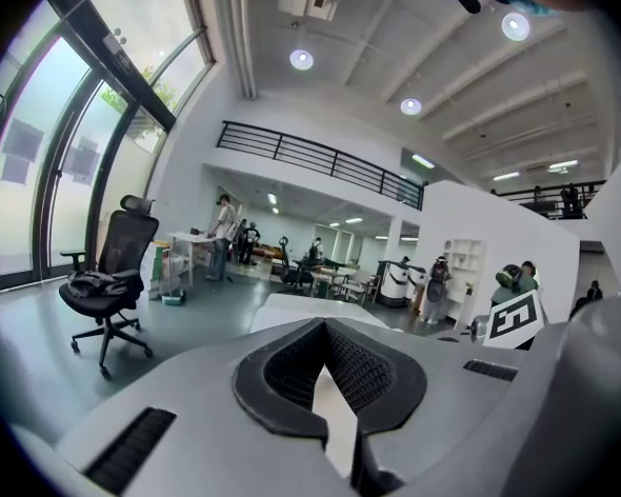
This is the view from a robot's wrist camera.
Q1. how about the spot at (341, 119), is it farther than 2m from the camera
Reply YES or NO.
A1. YES

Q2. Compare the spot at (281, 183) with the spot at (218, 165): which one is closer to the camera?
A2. the spot at (218, 165)

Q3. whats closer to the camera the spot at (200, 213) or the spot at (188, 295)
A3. the spot at (188, 295)

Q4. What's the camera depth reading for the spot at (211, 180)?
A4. around 3.76m

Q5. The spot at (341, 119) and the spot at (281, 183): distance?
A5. around 2.57m

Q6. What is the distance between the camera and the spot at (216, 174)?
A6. around 3.92m

